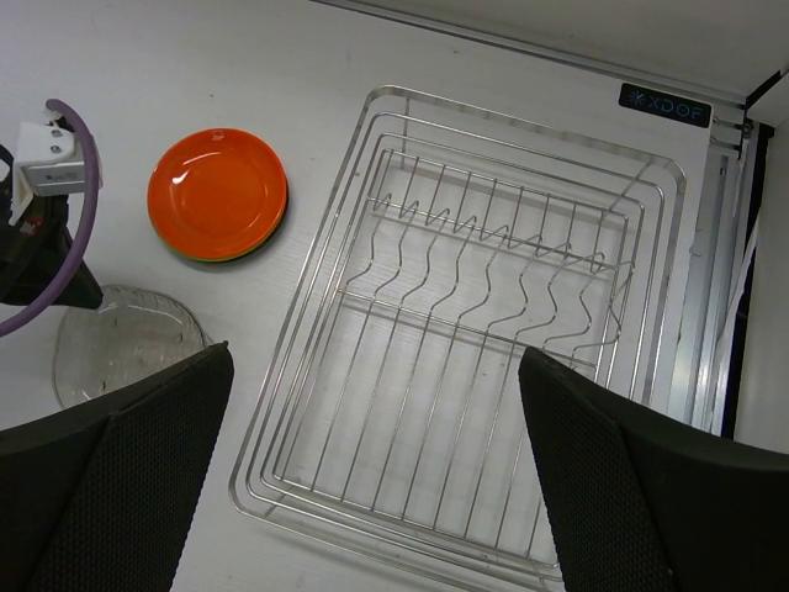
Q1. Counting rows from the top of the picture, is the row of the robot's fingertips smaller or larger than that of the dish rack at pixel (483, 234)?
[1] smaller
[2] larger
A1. [2] larger

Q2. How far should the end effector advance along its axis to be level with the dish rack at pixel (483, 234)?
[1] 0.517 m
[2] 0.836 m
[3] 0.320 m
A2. [3] 0.320 m

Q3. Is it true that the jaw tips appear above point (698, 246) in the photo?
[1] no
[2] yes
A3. [1] no

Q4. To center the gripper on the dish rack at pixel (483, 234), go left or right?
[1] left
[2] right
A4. [2] right

